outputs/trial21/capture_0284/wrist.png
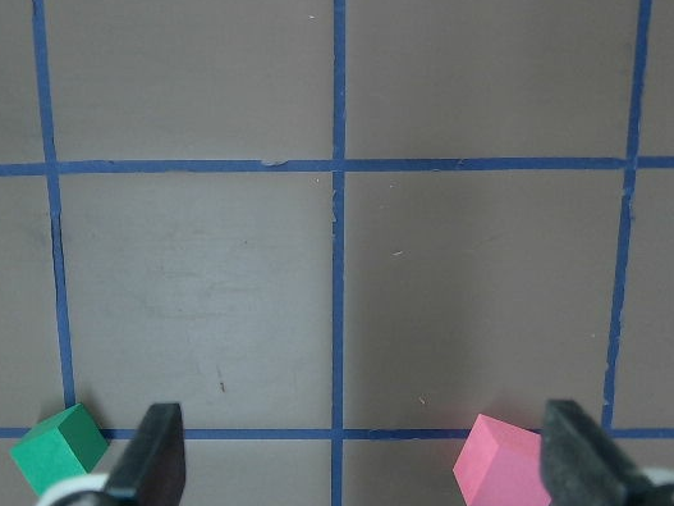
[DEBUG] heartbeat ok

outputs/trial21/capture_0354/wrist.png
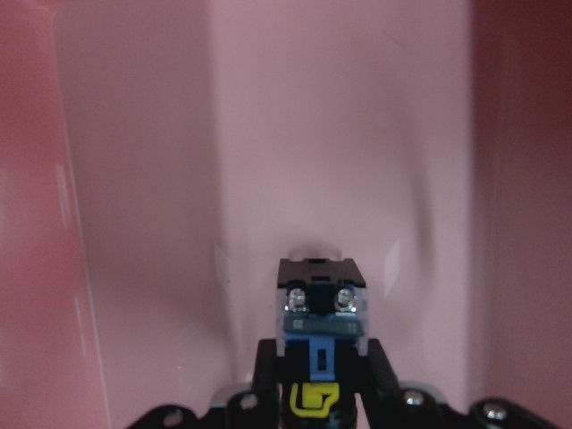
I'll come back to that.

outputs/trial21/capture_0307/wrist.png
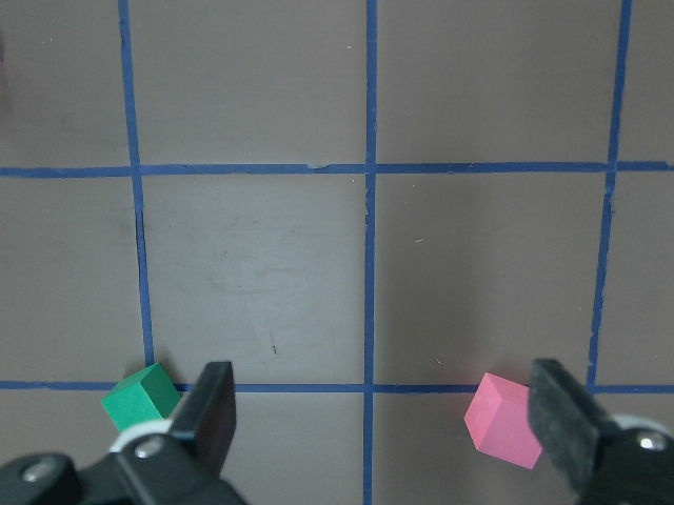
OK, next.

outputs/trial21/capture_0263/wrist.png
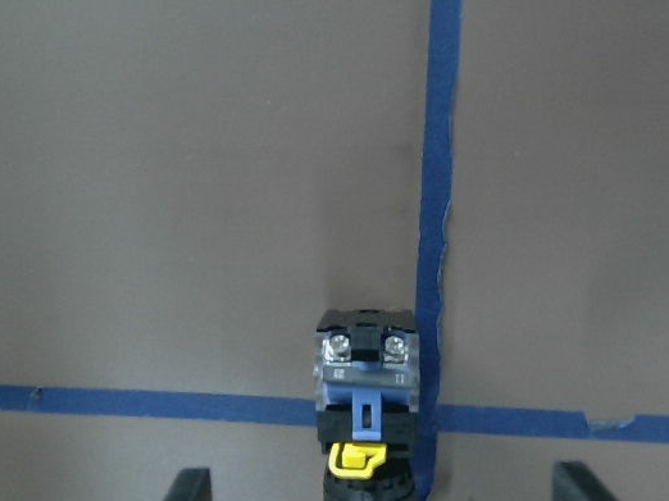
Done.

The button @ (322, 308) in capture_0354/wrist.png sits 13.7 centimetres from the camera.
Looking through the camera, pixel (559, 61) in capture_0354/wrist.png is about 15.7 centimetres away.
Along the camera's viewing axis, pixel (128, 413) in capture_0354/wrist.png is 18.2 centimetres out.
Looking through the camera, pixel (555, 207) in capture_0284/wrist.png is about 50.3 centimetres away.
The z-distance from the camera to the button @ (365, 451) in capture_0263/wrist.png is 17.1 centimetres.
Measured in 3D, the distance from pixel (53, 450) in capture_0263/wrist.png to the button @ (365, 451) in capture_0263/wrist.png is 12.2 centimetres.
